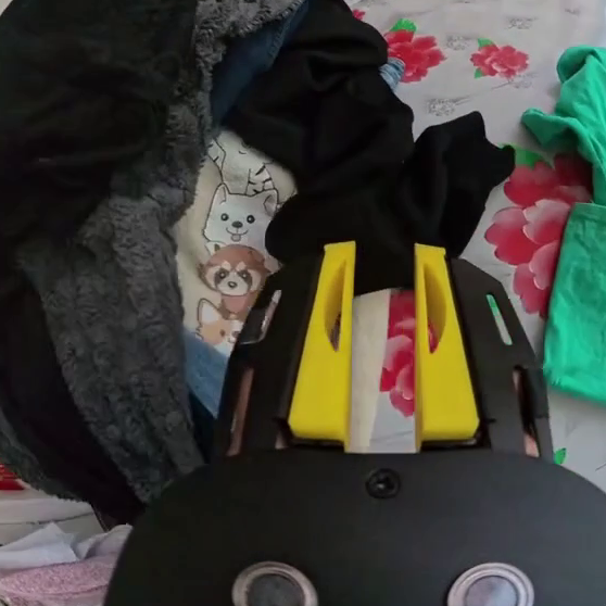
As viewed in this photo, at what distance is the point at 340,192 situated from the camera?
0.231 metres

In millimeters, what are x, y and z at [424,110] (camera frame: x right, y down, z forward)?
(142, -241, 309)

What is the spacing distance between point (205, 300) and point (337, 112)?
0.210 m

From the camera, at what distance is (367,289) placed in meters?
0.257

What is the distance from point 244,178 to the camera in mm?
270

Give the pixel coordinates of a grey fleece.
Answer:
[115,184]

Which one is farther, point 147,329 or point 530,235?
point 530,235

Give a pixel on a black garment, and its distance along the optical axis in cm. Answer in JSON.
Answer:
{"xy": [354, 150], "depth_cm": 23.9}

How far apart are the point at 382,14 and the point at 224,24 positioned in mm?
398

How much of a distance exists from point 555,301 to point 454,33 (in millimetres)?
420

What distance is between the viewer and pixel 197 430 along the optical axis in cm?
19.6

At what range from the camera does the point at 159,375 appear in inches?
6.85

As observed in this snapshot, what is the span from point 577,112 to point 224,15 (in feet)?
1.136

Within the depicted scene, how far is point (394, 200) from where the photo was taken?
23.6 cm

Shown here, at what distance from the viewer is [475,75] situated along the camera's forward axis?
27.8 cm

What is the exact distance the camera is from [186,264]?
10.96 inches

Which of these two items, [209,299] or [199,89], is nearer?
[199,89]

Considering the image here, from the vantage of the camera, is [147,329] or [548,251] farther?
[548,251]

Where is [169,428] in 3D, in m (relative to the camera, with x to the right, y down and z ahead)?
(-0.084, 0.077, 0.178)
